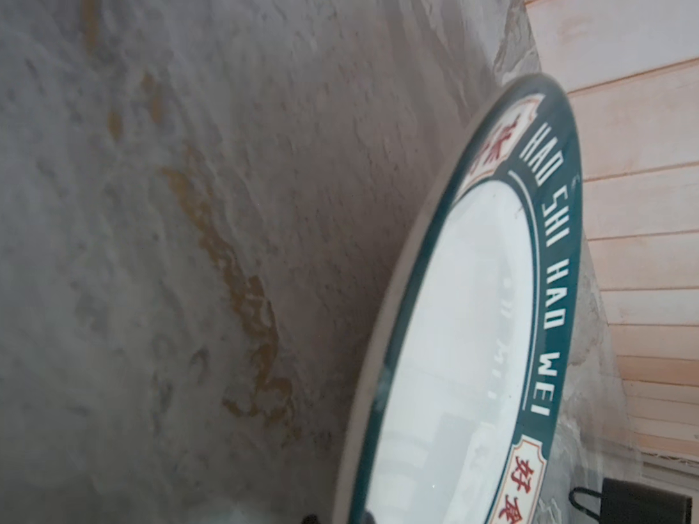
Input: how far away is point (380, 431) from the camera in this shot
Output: 71 mm
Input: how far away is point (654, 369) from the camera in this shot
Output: 514 mm
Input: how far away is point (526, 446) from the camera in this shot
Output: 206 mm
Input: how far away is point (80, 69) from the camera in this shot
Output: 76 mm
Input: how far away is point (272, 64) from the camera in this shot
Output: 108 mm
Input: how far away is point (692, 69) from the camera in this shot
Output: 263 mm
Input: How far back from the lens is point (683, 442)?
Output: 643 mm
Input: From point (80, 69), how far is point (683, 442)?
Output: 841 mm
